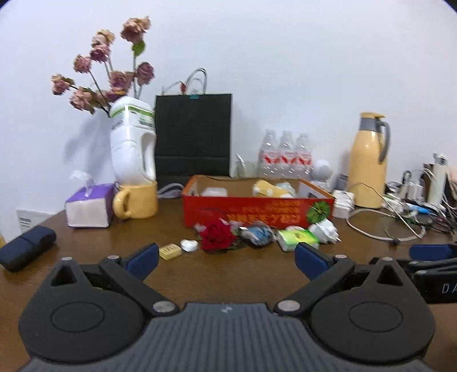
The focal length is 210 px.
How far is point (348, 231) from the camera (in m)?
0.42
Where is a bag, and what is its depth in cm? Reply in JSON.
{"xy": [193, 134], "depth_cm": 63.2}
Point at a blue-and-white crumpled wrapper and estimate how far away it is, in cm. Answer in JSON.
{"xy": [258, 233], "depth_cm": 35.8}
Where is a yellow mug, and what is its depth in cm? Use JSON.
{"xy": [136, 200], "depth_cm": 45.1}
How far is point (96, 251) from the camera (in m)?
0.31
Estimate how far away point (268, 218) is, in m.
0.42
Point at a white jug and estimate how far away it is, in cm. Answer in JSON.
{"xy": [132, 143], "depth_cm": 42.9}
